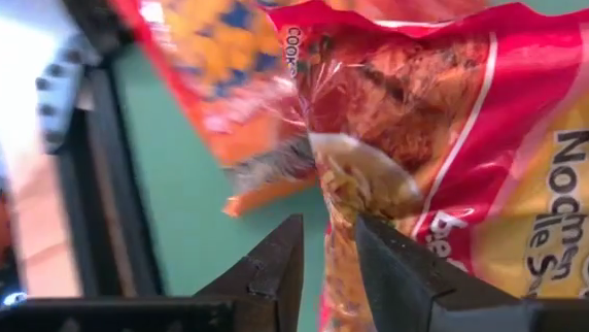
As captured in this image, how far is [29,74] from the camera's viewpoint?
11.48 inches

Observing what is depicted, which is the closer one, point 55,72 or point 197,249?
point 197,249

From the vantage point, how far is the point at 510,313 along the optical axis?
39 millimetres

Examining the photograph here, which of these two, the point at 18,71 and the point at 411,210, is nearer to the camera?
the point at 411,210

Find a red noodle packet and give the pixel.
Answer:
(463, 136)

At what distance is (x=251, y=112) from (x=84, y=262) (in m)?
0.165

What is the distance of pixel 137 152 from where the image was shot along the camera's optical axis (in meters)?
0.205

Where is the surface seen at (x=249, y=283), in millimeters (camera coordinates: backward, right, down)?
(-63, -8, 22)

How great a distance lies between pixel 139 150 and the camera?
0.204 metres

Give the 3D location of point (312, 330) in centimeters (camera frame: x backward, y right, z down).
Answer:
(-15.1, 0.8, 7.5)

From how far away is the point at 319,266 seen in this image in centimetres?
15.0

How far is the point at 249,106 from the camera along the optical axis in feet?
0.473

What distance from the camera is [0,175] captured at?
0.324 m

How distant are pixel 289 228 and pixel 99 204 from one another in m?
0.183

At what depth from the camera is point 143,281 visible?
19.2cm

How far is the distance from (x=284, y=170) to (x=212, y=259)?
0.071m

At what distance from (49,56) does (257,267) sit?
0.870 ft

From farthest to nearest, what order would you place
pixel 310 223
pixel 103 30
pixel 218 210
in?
pixel 103 30, pixel 218 210, pixel 310 223
